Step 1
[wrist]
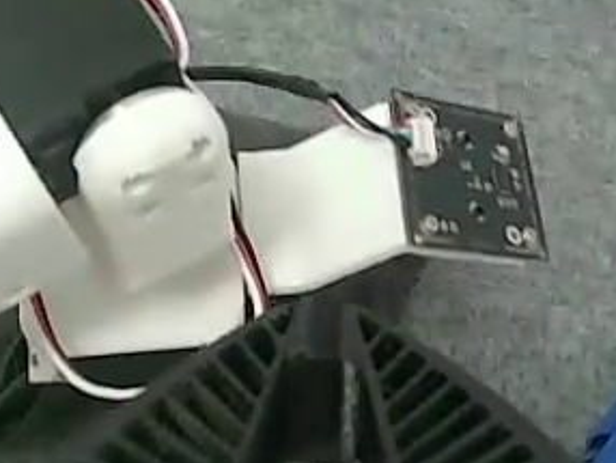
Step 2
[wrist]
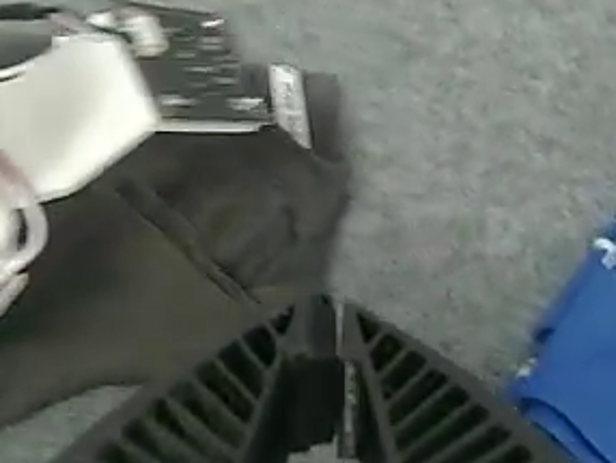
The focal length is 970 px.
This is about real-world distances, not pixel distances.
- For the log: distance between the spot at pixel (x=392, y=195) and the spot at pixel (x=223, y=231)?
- 3 inches.
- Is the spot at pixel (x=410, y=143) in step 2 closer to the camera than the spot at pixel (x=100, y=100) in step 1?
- No.
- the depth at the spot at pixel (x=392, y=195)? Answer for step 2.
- 16 inches.
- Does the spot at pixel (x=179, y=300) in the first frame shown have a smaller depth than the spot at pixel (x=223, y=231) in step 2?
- Yes.
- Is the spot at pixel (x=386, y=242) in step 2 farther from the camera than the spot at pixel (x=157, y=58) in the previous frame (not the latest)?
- Yes.
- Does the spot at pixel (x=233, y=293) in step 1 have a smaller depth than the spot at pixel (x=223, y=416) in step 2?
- No.
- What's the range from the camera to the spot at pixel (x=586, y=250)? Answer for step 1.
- 17 inches.
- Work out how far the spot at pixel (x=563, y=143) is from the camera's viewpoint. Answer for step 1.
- 18 inches.
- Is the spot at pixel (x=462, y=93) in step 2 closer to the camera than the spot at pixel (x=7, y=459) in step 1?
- No.
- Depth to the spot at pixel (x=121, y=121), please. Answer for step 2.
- 9 inches.
